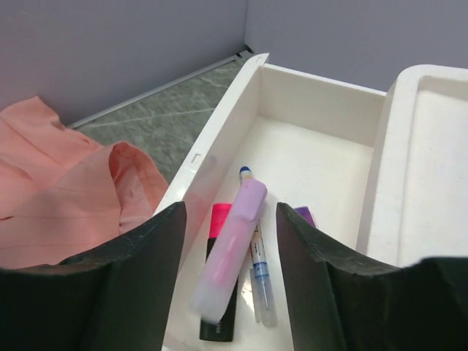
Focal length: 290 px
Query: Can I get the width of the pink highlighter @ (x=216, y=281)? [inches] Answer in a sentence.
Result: The real-world width of the pink highlighter @ (x=216, y=281) is close to 1.0in.
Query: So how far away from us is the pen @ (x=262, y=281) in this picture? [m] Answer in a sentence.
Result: From the viewpoint of this photo, the pen @ (x=262, y=281) is 0.223m away.
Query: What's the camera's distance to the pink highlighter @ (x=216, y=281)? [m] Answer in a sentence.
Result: The camera is separated from the pink highlighter @ (x=216, y=281) by 0.202m.
